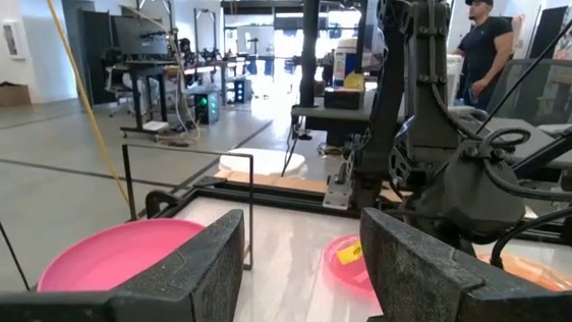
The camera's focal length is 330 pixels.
Of the spot at pixel (354,130) and the spot at pixel (193,141), nearest the camera position is the spot at pixel (354,130).
From the camera's viewpoint, the closer of the spot at pixel (8,84) and the spot at pixel (50,151) is the spot at pixel (50,151).
Subtracting the depth of the spot at pixel (499,205) from that of the spot at pixel (152,126) gives 3.67 m.
From the lens, the spot at pixel (396,25) is about 0.48 m away.
The distance from the spot at pixel (152,126) to the spot at pixel (193,141) is 0.63 m.
